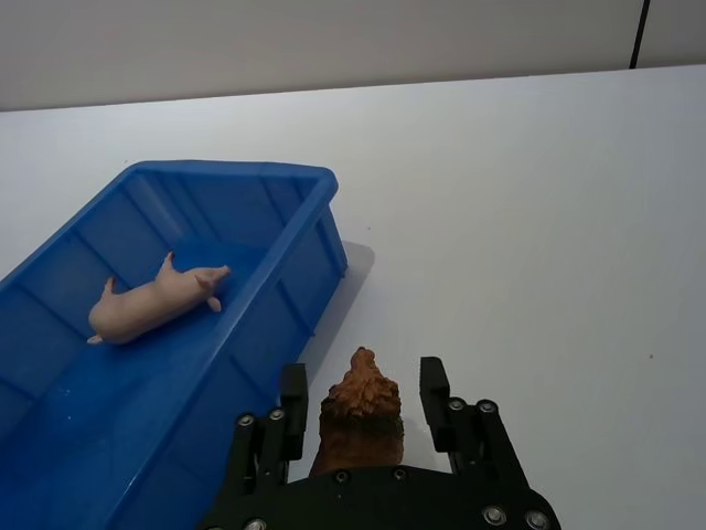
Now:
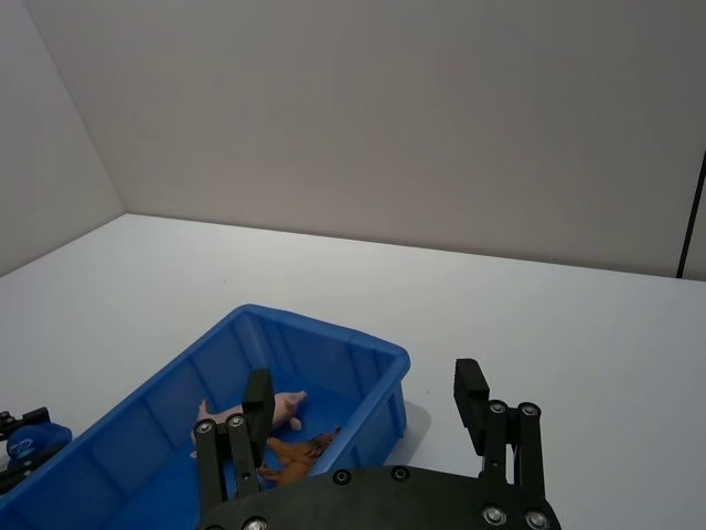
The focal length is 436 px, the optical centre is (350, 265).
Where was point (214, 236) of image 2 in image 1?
[108, 118]
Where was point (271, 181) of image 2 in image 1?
[159, 34]
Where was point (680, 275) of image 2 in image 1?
[633, 65]
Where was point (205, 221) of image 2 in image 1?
[96, 104]
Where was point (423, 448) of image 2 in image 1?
[367, 287]
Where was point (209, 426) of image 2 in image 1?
on the gripper
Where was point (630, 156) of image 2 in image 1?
out of view
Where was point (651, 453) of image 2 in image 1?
[611, 241]
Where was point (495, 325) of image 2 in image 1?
[436, 149]
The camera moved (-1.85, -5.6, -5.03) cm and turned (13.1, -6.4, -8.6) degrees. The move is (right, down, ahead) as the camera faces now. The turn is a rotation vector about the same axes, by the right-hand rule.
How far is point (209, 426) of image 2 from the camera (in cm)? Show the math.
In image 1: it moves with the camera, so can't triangulate
Depth ≈ 14.6 cm
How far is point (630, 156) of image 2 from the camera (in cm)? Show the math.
In image 1: out of view, so can't triangulate
Depth ≈ 38.7 cm
